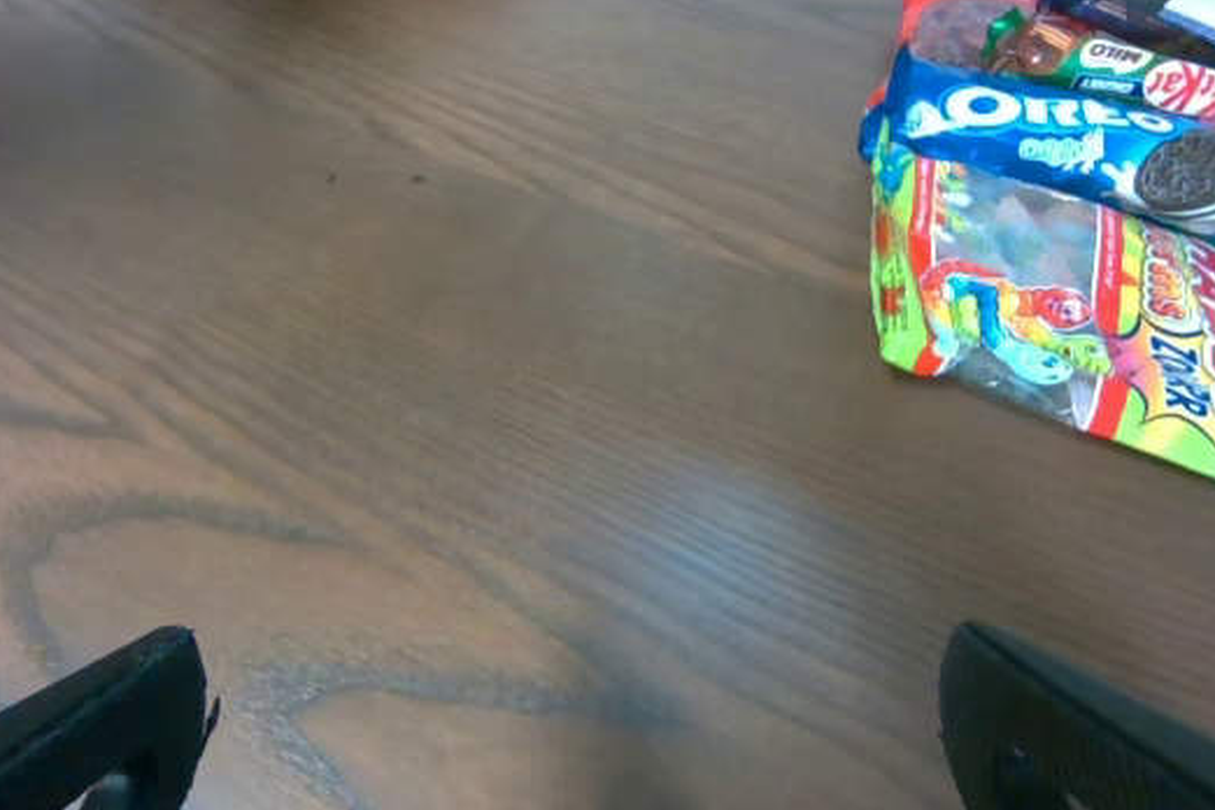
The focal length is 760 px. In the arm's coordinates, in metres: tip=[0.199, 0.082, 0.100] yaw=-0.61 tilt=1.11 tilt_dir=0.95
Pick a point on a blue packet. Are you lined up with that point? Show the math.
Blue packet: pixel (1206, 180)
Spot straight below the gripper: below the image
Gap right in the image ≈ 0.256 m
Gap up in the image ≈ 0.228 m
Image right, in the arm's axes = (cos(yaw), sin(yaw)) = (cos(-0.61), sin(-0.61)) = (0.820, -0.573)
Image up, in the arm's axes = (-sin(yaw), cos(yaw)) = (0.573, 0.820)
Move = gap right × image right + gap up × image up = 0.256 × (0.820, -0.573) + 0.228 × (0.573, 0.820) = (0.341, 0.040) m
New position = tip + move = (0.199, 0.082) + (0.341, 0.040) = (0.540, 0.122) m
Length of the move = √(0.341² + 0.040²) = 0.343 m
Lined up (within 0.02 m)? 0.343 ≥ 0.02, so no
